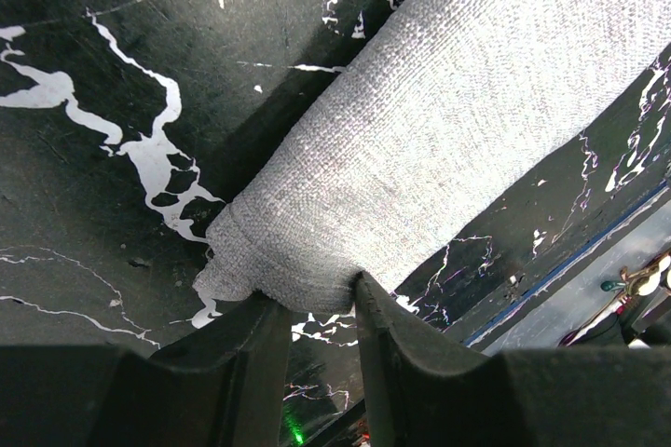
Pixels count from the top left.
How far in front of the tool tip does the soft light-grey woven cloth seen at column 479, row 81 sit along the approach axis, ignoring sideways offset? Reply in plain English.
Looks like 0.8 centimeters.

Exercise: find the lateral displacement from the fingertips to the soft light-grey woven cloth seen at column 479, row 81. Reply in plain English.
For the soft light-grey woven cloth seen at column 479, row 81: 3.9 centimeters to the right.

